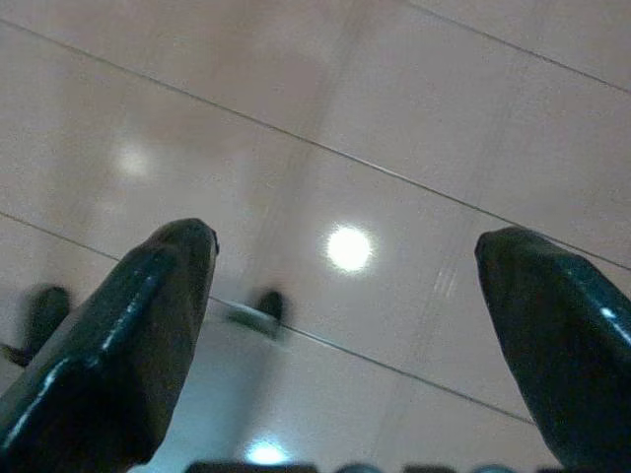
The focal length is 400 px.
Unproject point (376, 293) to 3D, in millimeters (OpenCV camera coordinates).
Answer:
(96, 99, 646)

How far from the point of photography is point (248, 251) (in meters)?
0.64

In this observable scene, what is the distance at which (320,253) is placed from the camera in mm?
649

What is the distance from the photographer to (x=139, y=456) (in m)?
0.07

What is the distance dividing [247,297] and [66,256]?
0.29 metres

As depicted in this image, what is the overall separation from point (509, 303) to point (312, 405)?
584mm

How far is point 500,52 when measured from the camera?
0.73 meters

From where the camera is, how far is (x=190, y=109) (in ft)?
2.19

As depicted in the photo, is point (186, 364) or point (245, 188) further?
point (245, 188)

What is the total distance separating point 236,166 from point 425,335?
411 millimetres

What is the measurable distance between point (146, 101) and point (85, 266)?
0.29 meters

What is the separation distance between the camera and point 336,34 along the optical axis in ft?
2.31

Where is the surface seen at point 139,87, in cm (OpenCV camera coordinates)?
(-29.6, -24.1, 66.9)

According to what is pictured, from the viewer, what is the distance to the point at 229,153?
66.2cm

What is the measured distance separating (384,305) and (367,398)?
14.5 cm

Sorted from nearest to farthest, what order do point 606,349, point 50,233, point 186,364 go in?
1. point 606,349
2. point 186,364
3. point 50,233

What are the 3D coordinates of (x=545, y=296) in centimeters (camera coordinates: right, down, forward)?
(4.2, 1.2, 7.3)

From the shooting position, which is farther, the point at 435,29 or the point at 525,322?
the point at 435,29

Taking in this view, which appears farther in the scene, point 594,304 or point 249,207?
point 249,207

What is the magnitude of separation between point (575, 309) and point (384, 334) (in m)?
0.60

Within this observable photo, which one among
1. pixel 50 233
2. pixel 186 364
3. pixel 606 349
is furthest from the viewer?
pixel 50 233

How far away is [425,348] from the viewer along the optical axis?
2.096 feet

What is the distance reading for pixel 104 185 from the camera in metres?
0.64
